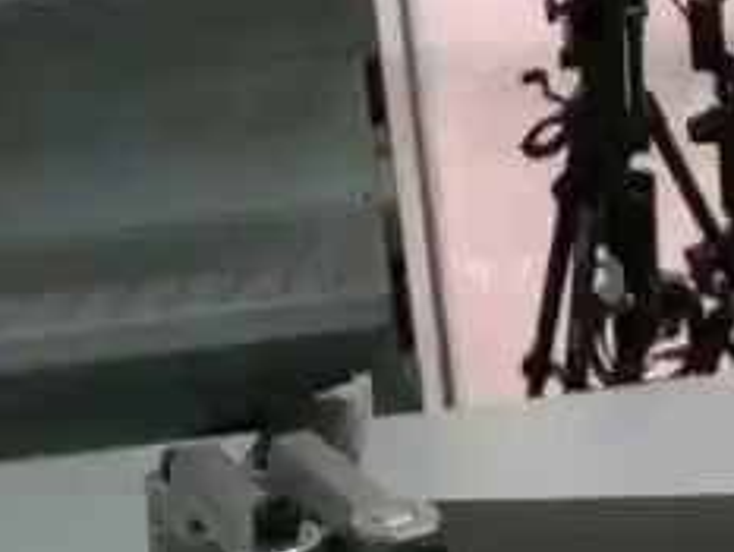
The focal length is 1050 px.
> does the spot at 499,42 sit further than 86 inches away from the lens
no
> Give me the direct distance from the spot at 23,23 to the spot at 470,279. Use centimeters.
68.2 centimeters
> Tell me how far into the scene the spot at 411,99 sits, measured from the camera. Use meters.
1.404 meters
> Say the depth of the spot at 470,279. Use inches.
60.4 inches
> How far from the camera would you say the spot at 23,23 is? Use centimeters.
140.2 centimeters
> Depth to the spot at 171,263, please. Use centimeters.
129.9 centimeters
